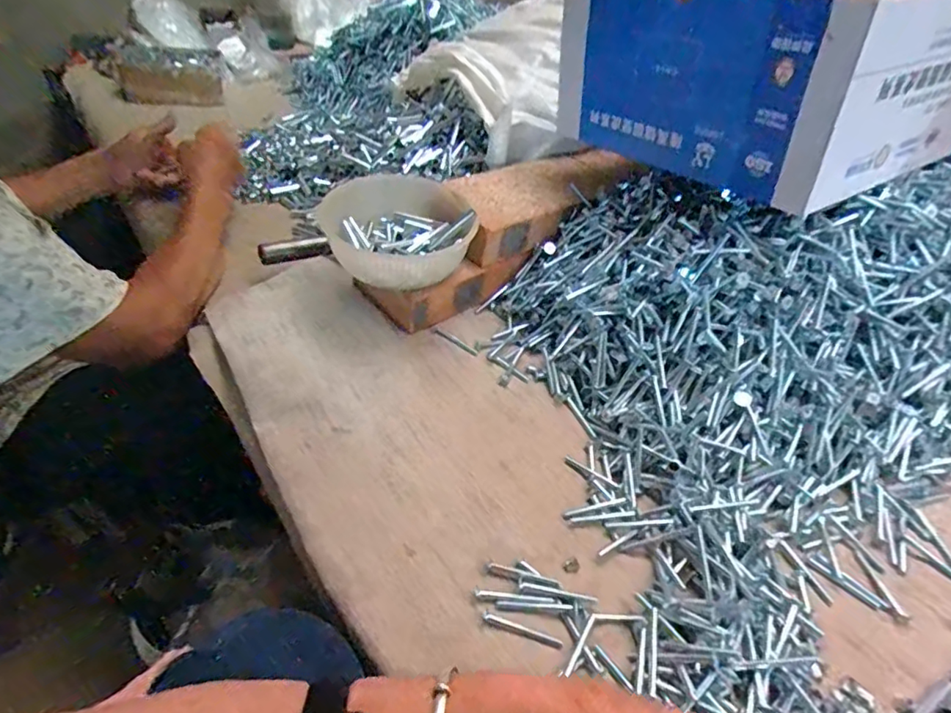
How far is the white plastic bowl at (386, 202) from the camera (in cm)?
59.0
